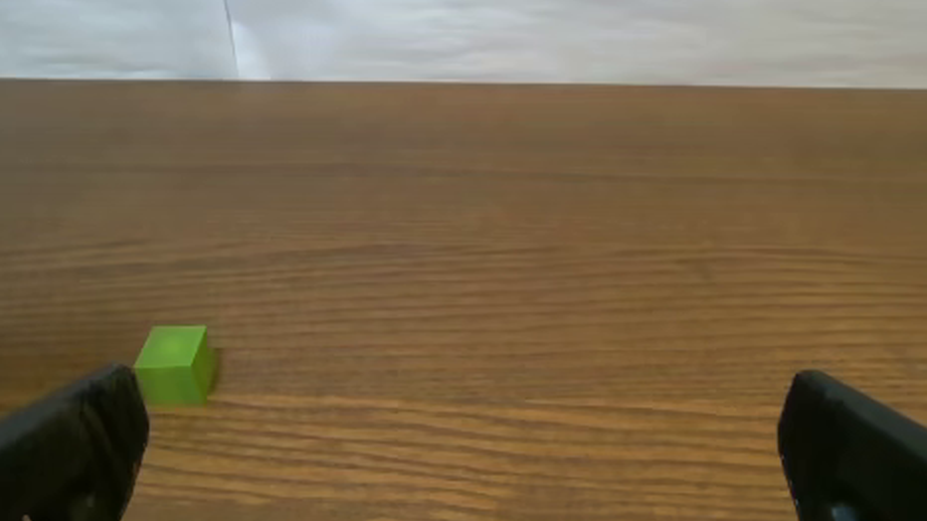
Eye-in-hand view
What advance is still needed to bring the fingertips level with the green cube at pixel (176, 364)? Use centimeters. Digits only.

12.7

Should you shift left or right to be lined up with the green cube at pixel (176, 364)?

left

